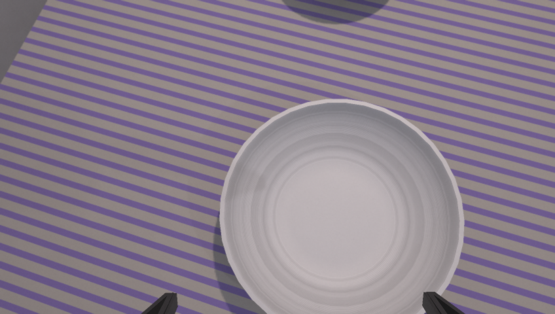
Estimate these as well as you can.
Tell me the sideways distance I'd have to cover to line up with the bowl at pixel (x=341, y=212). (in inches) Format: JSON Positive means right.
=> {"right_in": 1.5}
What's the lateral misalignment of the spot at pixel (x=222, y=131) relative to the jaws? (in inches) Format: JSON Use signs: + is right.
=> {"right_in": -2.2}
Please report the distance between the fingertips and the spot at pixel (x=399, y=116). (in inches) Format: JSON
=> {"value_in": 6.3}
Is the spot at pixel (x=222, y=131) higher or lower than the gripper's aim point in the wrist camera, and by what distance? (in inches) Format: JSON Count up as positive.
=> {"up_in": 1.7}
